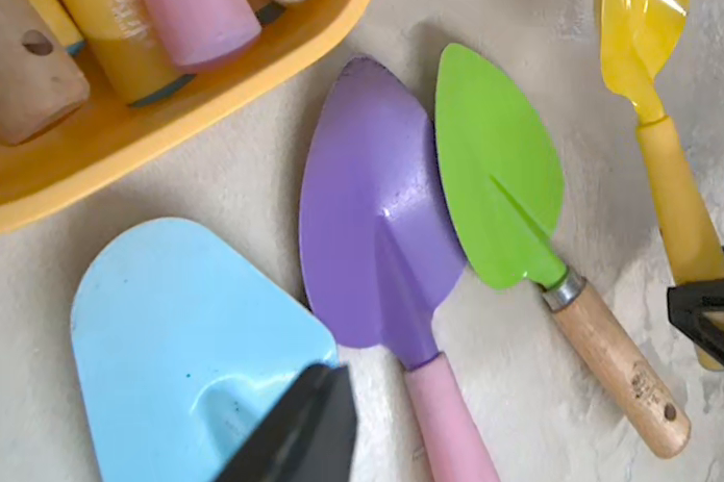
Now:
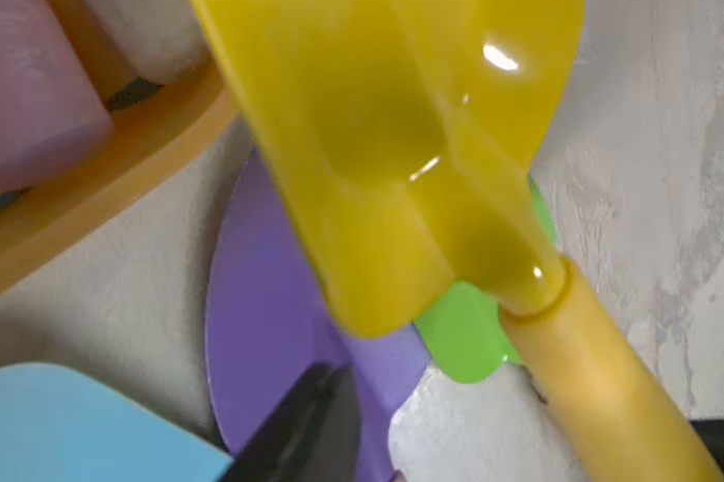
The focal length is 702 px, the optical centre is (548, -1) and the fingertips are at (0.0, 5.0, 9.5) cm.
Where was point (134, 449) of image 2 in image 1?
[246, 301]
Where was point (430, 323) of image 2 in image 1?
[469, 231]
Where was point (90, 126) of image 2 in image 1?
[248, 27]
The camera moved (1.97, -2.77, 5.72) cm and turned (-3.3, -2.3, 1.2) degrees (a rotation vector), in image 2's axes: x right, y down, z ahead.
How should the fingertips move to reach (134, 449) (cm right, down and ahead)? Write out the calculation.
Same point in image 1: (246, 301)
Lens distortion: small
With the camera's turn undone = (246, 301) rotated by (3.3, 2.3, -1.2) degrees = (291, 256)
Shift in y = 256 - 449 = -193 px
Pixels from centre = 256 - (-1) = 257 px
Depth = (focal length * move down - pixels from centre * move ahead) / shift = (702 * (-2.77) - 257 * 5.72) / (-193) = (-1944.54 - 1470.04) / (-193) = -3414.58 / (-193) = 17.7 cm
Right of the camera ≈ -10.4 cm
Down from the camera ≈ 10.7 cm
Offset = (right, down, depth) - fingertips = (-10.4, 10.7, 17.7) - (0.0, 5.0, 9.5) = (-10.4, 5.7, 8.2) cm
Between the fingers? no
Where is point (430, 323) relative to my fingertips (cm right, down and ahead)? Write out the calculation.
Same point in image 1: (469, 231)
Lens distortion: small
With the camera's turn undone = (469, 231) rotated by (3.3, 2.3, -1.2) degrees = (503, 187)
Shift in y = 187 - 323 = -136 px
Pixels from centre = 187 - (-1) = 188 px
Depth = (focal length * move down - pixels from centre * move ahead) / shift = (702 * (-2.77) - 188 * 5.72) / (-136) = (-1944.54 - 1075.36) / (-136) = -3019.9 / (-136) = 22.2 cm
Right of the camera ≈ -3.7 cm
Down from the camera ≈ 9.6 cm
Offset = (right, down, depth) - fingertips = (-3.7, 9.6, 22.2) - (0.0, 5.0, 9.5) = (-3.7, 4.6, 12.7) cm
Between the fingers? no
